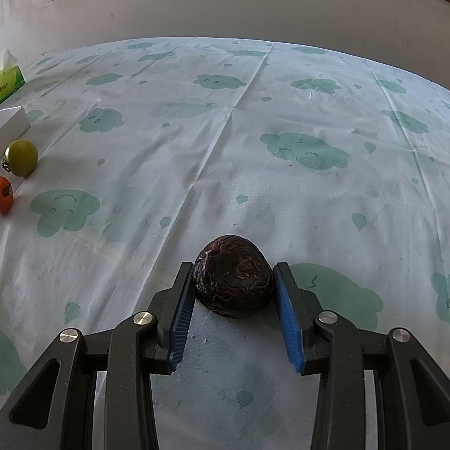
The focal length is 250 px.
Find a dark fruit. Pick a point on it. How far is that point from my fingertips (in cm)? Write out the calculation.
Where the fingertips would meet: at (235, 275), depth ≈ 12.9 cm
Dark fruit: at (233, 280), depth ≈ 10.3 cm
Forward = object depth - fingertip depth = 10.3 - 12.9 = -2.6 cm
Right of the fingertips ≈ -0.1 cm
Down from the fingertips ≈ -0.6 cm
Total distance = sqrt(forward^2 + right^2 + down^2) = sqrt((-2.6)^2 + (-0.1)^2 + (-0.6)^2) = 2.7 cm
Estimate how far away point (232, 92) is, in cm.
25.6
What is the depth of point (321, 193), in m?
0.162
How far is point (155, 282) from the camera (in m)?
0.124
